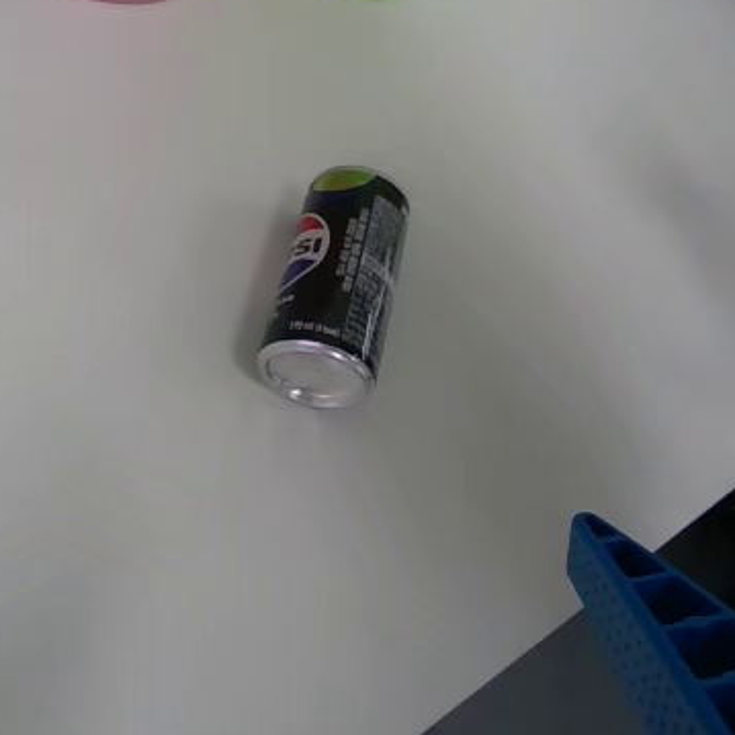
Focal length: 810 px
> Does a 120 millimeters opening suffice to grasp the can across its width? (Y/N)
Y
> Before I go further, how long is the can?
I'd guess 113 millimeters.
